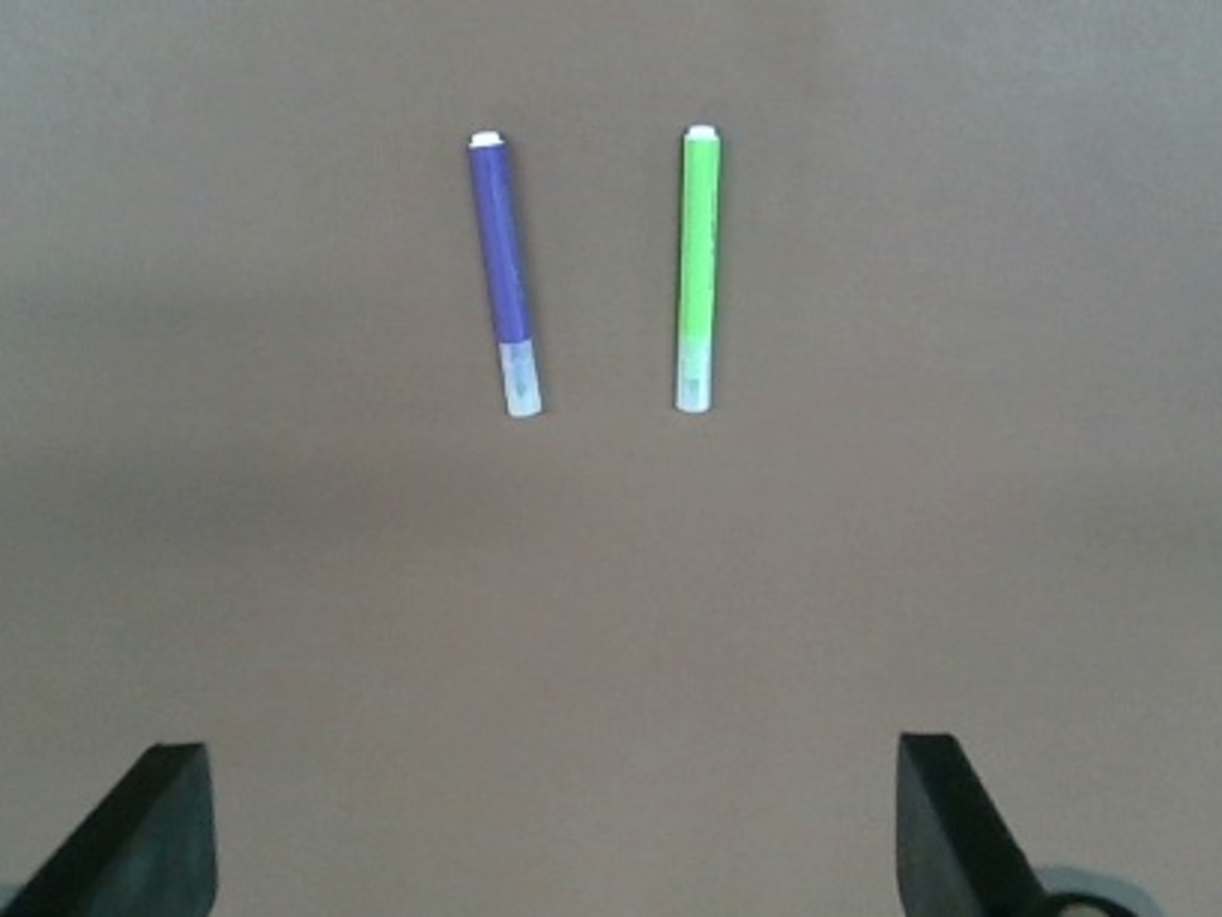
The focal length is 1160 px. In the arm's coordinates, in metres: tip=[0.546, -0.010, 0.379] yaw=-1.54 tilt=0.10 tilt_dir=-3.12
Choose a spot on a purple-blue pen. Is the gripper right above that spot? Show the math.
Purple-blue pen: pixel (488, 153)
Going straight down, the gripper lands at: (612, 302)
Offset right in the picture ≈ -0.054 m
Offset up in the picture ≈ 0.072 m
Picture right, in the arm's axes = (cos(yaw), sin(yaw)) = (cos(-1.54), sin(-1.54)) = (0.031, -1.000)
Picture up, in the arm's axes = (-sin(yaw), cos(yaw)) = (1.000, 0.031)
Move = offset right × picture right + offset up × picture up = -0.054 × (0.031, -1.000) + 0.072 × (1.000, 0.031) = (0.070, 0.056) m
Target = tip + move = (0.546, -0.010) + (0.070, 0.056) = (0.616, 0.046) m
Length of the move = √(0.070² + 0.056²) = 0.090 m
Lined up (within 0.02 m)? 0.090 ≥ 0.02, so no
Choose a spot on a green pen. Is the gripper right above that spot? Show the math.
Green pen: pixel (700, 144)
Going straight down, the gripper lands at: (612, 302)
Offset right in the picture ≈ 0.042 m
Offset up in the picture ≈ 0.073 m
Picture right, in the arm's axes = (cos(yaw), sin(yaw)) = (cos(-1.54), sin(-1.54)) = (0.031, -1.000)
Picture up, in the arm's axes = (-sin(yaw), cos(yaw)) = (1.000, 0.031)
Move = offset right × picture right + offset up × picture up = 0.042 × (0.031, -1.000) + 0.073 × (1.000, 0.031) = (0.074, -0.040) m
Target = tip + move = (0.546, -0.010) + (0.074, -0.040) = (0.620, -0.050) m
Length of the move = √(0.074² + (-0.040)²) = 0.084 m
Lined up (within 0.02 m)? 0.084 ≥ 0.02, so no
